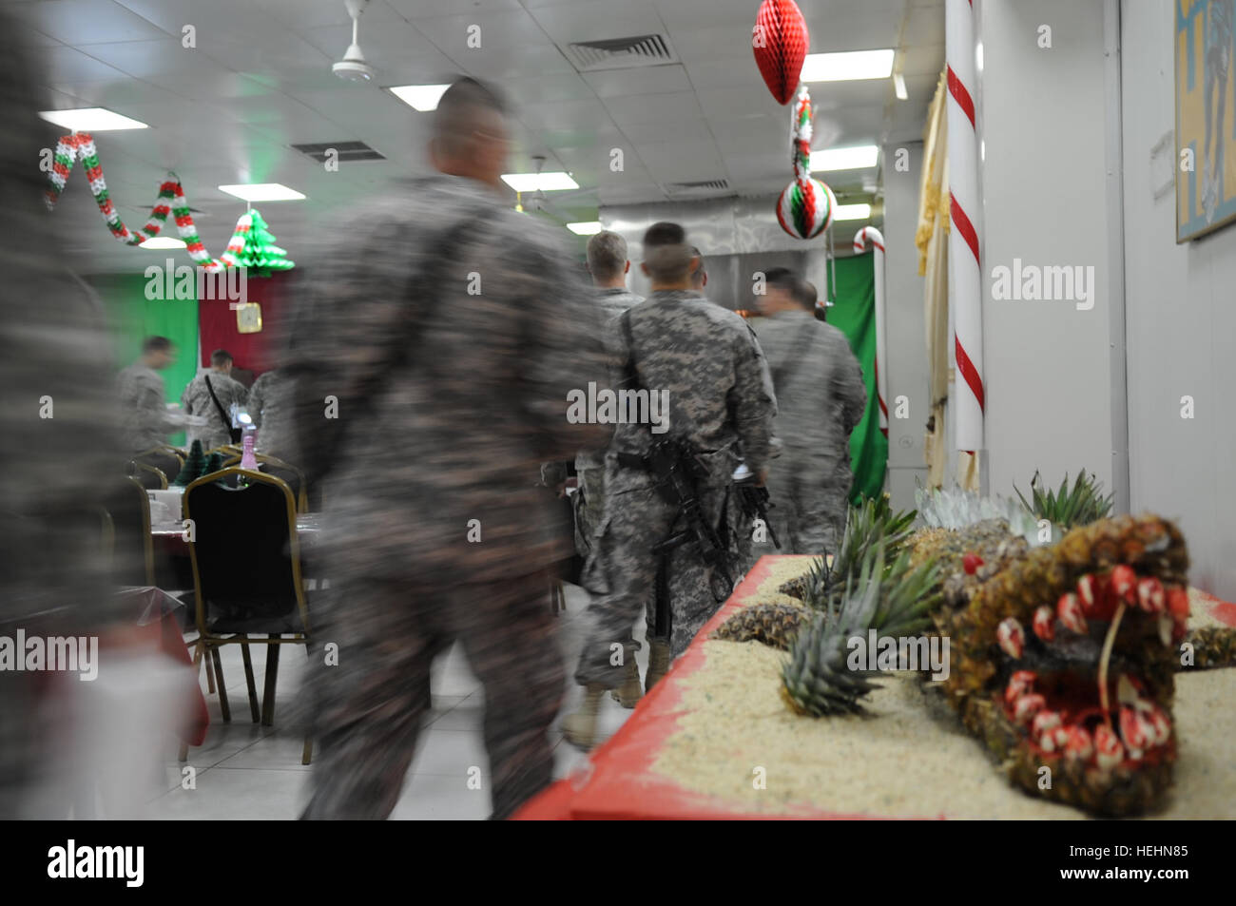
So how far away from us is the soldier in camouflage uniform at 441,465 in this picture in feet? 9.1
which one is more distant the point at 361,539 or the point at 1139,545 point at 361,539
Which one is more distant from the lens: the point at 447,292 or the point at 16,163? point at 447,292
